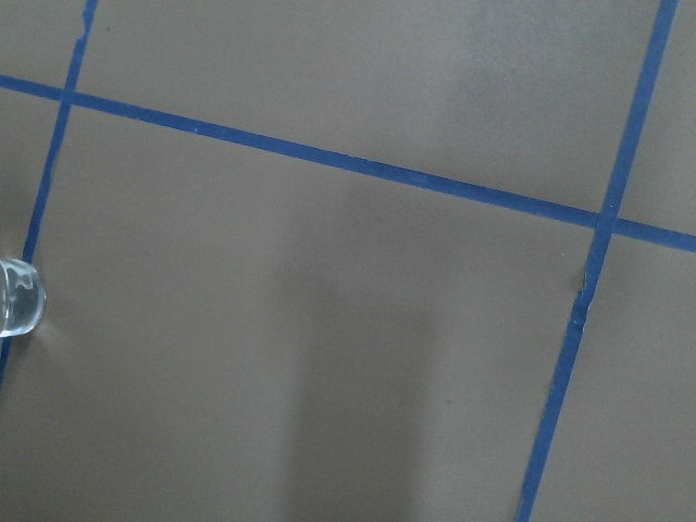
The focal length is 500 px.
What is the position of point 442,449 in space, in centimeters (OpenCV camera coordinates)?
(6.2, 12.7, 33.5)

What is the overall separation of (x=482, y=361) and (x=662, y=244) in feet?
0.438

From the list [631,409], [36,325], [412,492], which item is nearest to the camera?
[631,409]

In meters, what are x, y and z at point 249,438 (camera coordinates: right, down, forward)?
(-0.071, 0.128, 0.360)

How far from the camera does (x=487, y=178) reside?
1.088ft

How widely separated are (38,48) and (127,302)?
215 mm

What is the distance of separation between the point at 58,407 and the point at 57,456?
0.125ft

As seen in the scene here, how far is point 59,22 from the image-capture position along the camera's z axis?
393 mm

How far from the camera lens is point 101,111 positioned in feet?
1.262

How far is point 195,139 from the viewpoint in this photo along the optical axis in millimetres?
370

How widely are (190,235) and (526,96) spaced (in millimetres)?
252

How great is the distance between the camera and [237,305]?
36.3 centimetres

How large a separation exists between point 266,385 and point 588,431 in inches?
8.47

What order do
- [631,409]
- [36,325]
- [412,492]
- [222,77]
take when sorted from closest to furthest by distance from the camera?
[631,409]
[412,492]
[222,77]
[36,325]

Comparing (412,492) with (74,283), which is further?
(74,283)

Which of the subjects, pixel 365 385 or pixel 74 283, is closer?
pixel 365 385

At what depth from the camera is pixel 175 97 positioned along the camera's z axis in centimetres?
37.3

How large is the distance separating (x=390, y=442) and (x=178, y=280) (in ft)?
0.626

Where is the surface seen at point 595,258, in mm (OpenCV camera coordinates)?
(156, -1, 319)

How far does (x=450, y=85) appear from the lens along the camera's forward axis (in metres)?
0.337

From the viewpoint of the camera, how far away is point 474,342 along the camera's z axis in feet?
1.090

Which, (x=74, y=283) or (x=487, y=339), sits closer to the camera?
(x=487, y=339)

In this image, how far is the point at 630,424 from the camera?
1.032 feet
